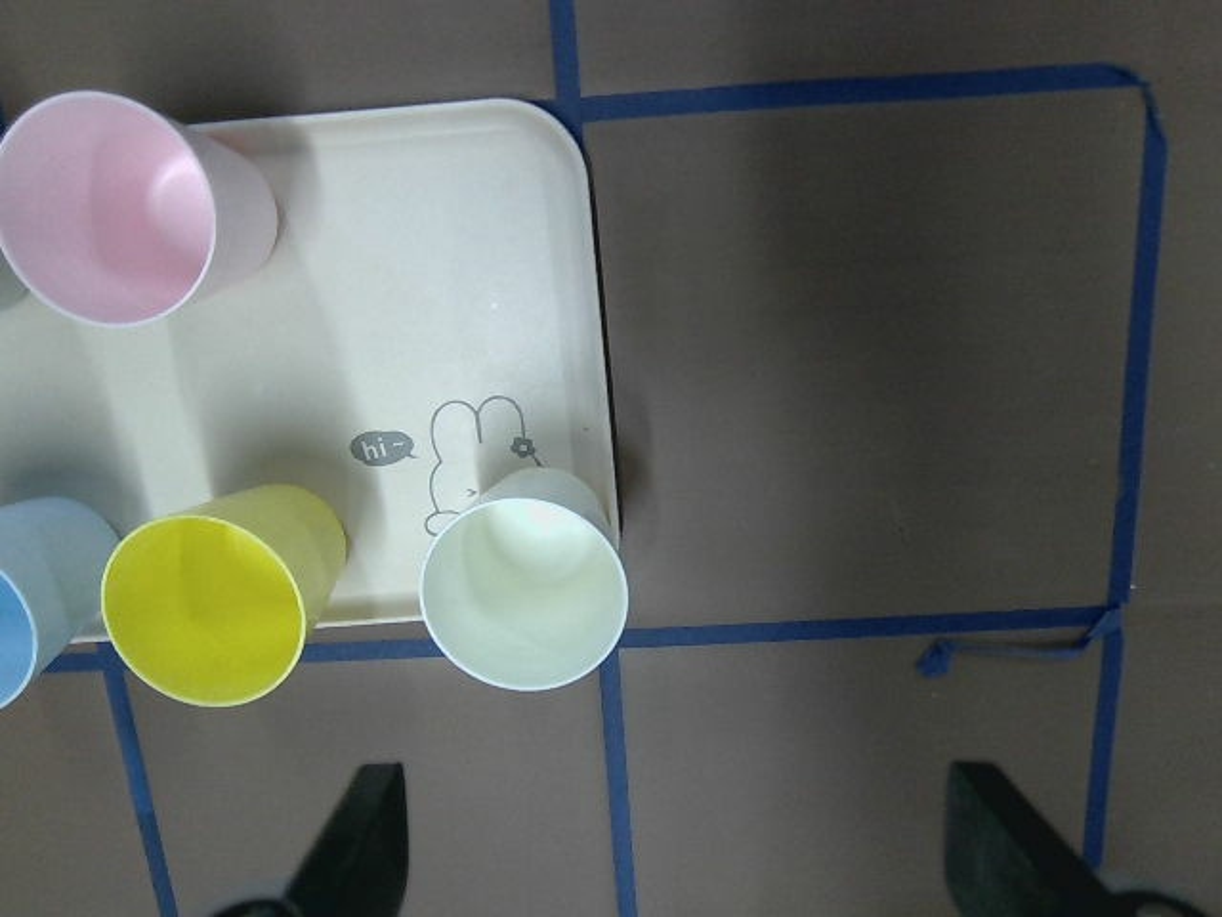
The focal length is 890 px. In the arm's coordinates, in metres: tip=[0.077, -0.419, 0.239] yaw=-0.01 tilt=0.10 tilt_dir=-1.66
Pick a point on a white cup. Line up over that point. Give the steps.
White cup: at (524, 583)
Going straight down, the gripper lands at: (650, 473)
Offset right in the image ≈ -0.060 m
Offset up in the image ≈ -0.050 m
Image right, in the arm's axes = (cos(yaw), sin(yaw)) = (cos(-0.01), sin(-0.01)) = (1.000, -0.010)
Image up, in the arm's axes = (-sin(yaw), cos(yaw)) = (0.010, 1.000)
Move = offset right · image right + offset up · image up = -0.060 · (1.000, -0.010) + (-0.050) · (0.010, 1.000) = (-0.060, -0.049) m
Goal = tip + move = (0.077, -0.419) + (-0.060, -0.049) = (0.017, -0.468) m
Length of the move = √((-0.060)² + (-0.049)²) = 0.077 m
Lined up to begin with (within 0.02 m)? 0.077 ≥ 0.02, so no
